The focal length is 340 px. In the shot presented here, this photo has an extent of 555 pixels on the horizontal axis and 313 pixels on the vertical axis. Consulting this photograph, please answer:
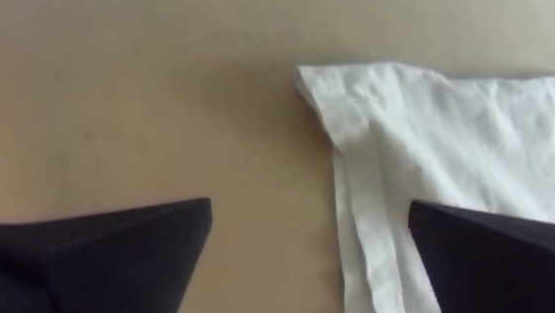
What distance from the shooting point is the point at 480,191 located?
7.38 inches

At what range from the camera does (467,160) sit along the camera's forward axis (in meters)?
0.196

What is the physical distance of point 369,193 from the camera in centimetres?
19.6

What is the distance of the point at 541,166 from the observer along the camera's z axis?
20.0cm

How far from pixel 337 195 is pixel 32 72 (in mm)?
235

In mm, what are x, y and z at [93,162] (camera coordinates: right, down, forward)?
(-118, 7, 197)

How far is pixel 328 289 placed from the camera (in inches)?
7.43

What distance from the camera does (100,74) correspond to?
0.205 meters

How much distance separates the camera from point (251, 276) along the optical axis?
18.9 cm

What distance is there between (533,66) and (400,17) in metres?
0.123

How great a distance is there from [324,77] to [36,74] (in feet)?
0.691

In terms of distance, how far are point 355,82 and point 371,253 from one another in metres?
0.105

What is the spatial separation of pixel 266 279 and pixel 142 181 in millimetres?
92

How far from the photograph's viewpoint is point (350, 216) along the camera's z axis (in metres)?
0.195

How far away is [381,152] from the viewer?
7.88 inches

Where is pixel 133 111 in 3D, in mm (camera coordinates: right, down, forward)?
(-92, -27, 202)

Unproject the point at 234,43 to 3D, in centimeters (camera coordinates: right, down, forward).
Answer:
(-2.8, -7.1, 20.9)
